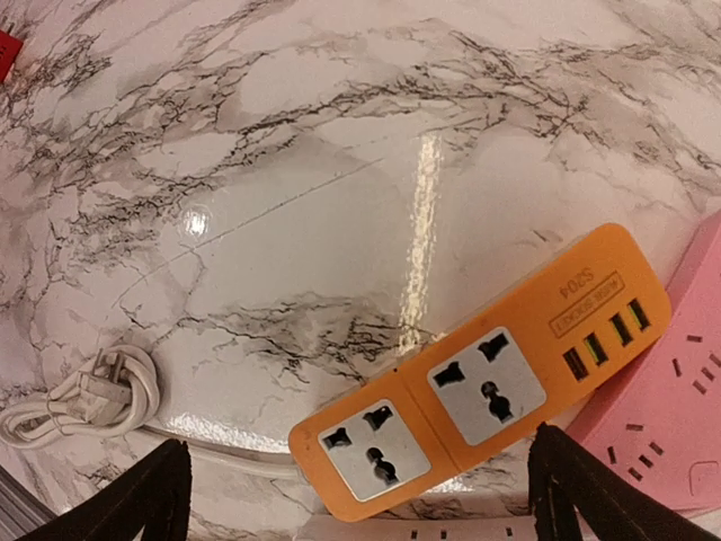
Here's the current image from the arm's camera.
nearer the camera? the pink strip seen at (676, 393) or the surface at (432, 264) Of the pink strip seen at (676, 393) and the surface at (432, 264), the one in front from the camera's view is the pink strip seen at (676, 393).
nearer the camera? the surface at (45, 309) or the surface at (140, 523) Of the surface at (45, 309) and the surface at (140, 523), the one in front from the camera's view is the surface at (140, 523).
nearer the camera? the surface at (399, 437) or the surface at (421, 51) Of the surface at (399, 437) and the surface at (421, 51), the one in front from the camera's view is the surface at (399, 437).
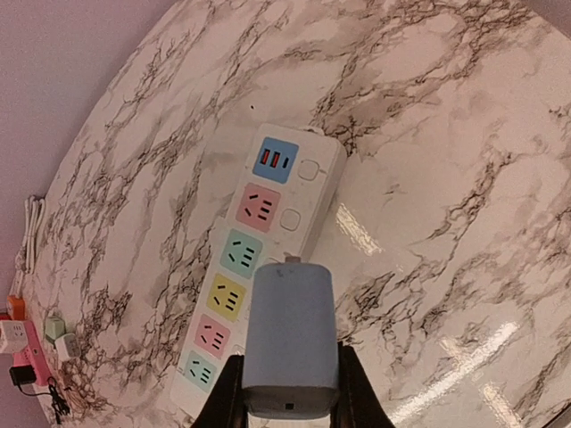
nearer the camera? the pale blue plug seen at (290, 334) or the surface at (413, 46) Of the pale blue plug seen at (290, 334) and the surface at (413, 46), the one in front from the camera's view is the pale blue plug seen at (290, 334).
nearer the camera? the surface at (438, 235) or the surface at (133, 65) Of the surface at (438, 235) and the surface at (133, 65), the one in front from the camera's view is the surface at (438, 235).
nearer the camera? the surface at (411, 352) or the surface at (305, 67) Of the surface at (411, 352) and the surface at (305, 67), the one in front from the camera's view is the surface at (411, 352).
